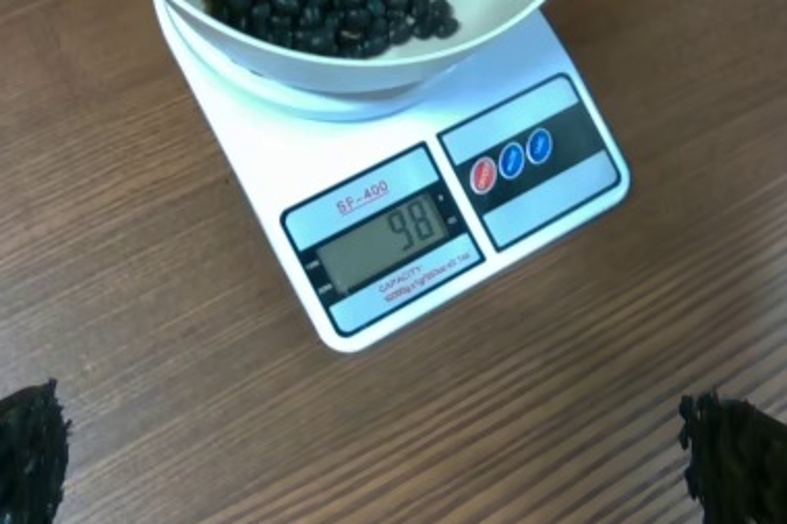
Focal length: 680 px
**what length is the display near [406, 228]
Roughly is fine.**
5 cm.

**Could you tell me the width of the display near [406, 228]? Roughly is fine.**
2 cm.

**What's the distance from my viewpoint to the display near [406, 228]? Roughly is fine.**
27 cm.

